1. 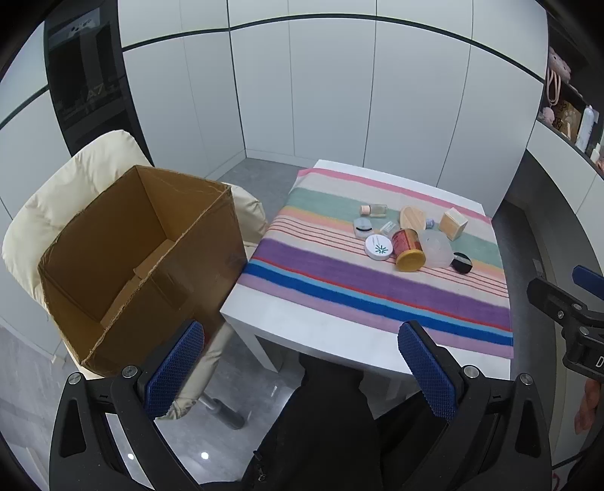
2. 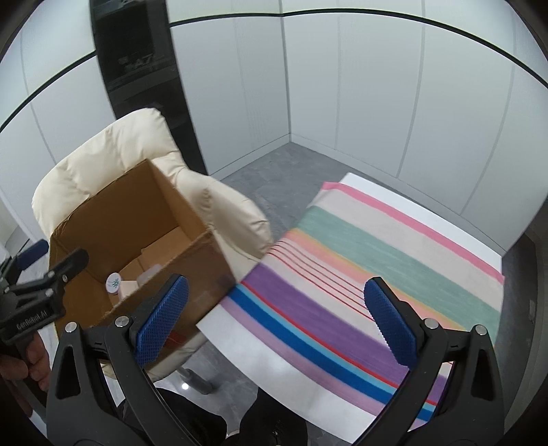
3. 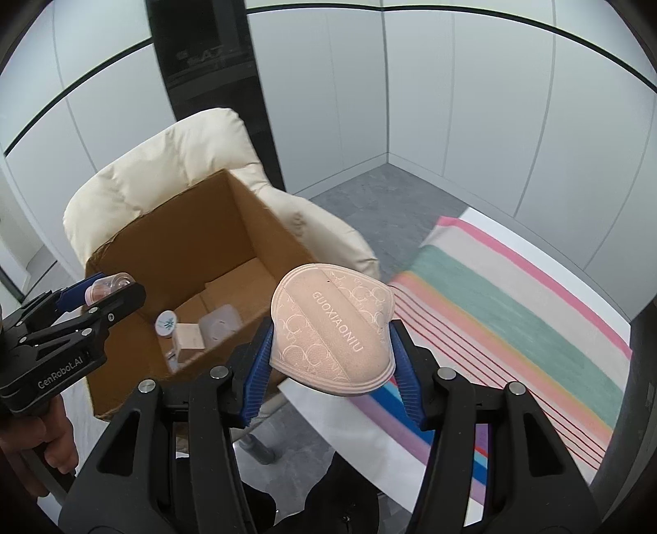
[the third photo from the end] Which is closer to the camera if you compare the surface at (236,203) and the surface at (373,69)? the surface at (236,203)
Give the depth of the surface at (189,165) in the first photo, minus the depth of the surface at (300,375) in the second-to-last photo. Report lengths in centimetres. 93.5 cm
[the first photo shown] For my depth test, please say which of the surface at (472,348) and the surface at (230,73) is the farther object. the surface at (230,73)
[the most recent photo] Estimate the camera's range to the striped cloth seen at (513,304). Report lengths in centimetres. 34.5 cm
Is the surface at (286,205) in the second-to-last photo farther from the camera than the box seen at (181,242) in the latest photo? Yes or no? yes
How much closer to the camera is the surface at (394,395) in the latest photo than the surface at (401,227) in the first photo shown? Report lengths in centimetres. 16.9 cm
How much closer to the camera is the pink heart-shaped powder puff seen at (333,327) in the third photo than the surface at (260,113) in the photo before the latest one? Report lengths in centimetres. 118.1 cm
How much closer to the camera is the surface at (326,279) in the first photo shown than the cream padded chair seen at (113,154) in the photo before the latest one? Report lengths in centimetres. 6.7 cm
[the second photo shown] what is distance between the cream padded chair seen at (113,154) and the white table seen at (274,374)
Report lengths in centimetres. 66.6 cm
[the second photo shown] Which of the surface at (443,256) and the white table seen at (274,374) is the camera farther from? the surface at (443,256)
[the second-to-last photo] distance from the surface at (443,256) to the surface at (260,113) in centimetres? 130.7 cm
